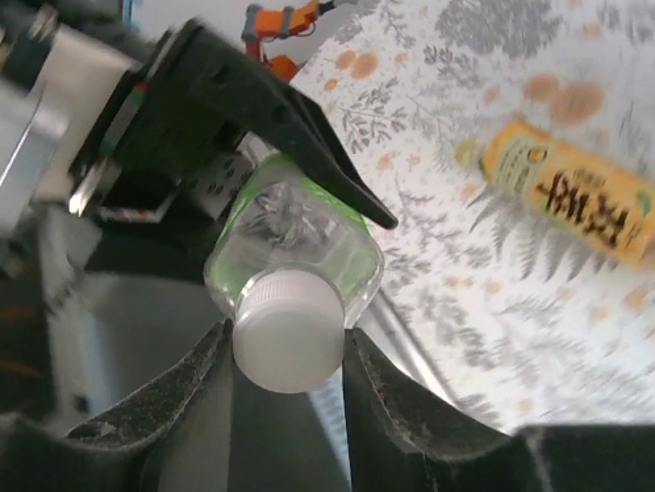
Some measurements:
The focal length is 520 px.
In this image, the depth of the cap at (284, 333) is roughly 0.14m.
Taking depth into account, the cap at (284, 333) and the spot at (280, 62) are 0.75m apart.
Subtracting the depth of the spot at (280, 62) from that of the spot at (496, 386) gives -0.37m.
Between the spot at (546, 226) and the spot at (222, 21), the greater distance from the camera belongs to the spot at (222, 21).
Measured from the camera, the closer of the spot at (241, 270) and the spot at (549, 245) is the spot at (241, 270).
